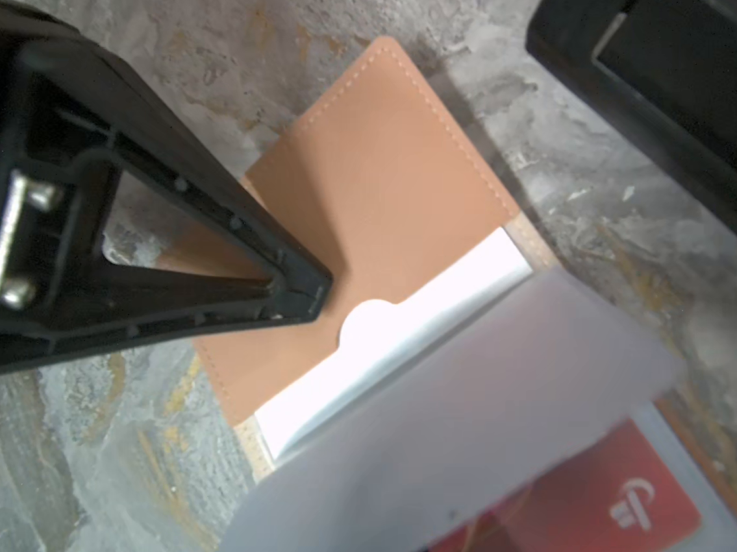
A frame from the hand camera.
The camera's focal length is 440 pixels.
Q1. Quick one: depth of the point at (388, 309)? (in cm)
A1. 12.2cm

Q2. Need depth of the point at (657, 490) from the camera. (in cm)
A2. 9.2cm

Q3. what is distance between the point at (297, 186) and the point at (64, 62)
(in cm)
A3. 6.3cm

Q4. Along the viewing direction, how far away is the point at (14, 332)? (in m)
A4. 0.091m

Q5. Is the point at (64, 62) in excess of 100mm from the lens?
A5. No

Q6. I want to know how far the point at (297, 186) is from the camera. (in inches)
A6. 5.1in

